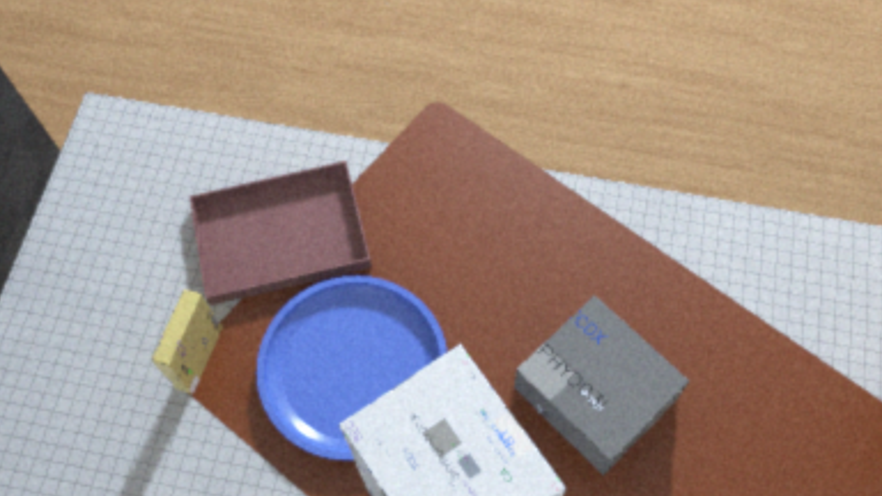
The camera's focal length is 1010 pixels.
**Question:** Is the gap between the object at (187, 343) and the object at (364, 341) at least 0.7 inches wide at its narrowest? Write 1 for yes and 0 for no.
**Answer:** 1

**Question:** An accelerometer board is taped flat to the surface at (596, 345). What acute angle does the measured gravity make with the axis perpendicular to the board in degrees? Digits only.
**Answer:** 0

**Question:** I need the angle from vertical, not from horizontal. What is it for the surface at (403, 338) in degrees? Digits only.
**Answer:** 89

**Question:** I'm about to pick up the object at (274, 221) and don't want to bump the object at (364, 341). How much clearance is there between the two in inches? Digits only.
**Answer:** 0.3

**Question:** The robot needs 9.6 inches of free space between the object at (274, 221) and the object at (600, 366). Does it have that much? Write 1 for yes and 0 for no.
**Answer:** 0

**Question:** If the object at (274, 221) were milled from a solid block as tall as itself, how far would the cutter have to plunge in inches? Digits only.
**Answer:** 0.5

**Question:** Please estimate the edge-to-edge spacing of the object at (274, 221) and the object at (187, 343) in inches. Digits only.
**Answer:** 0.5

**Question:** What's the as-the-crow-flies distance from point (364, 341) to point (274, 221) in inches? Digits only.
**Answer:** 4.6

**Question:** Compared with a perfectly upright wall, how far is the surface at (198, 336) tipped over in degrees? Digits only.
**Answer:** 0

